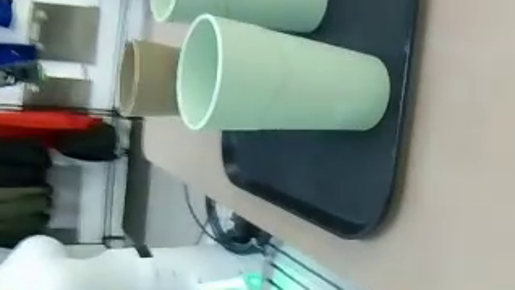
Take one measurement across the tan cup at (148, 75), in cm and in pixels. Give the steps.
Actual size ≈ 7.9 cm
Edge pixels: (147, 116), (149, 43)
Size in the image = √((149 − 147)² + (116 − 43)²) = 73 px
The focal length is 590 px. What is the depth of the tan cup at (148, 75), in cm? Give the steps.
Depth = focal length × actual size / size in the image = 590 × 7.9 / 73 = 63.8 cm
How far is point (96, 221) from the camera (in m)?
4.45
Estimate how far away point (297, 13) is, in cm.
55.3
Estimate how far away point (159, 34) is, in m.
1.06
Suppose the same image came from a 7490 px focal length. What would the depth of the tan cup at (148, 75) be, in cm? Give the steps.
Depth = focal length × actual size / size in the image = 7490 × 7.9 / 73 = 810.6 cm
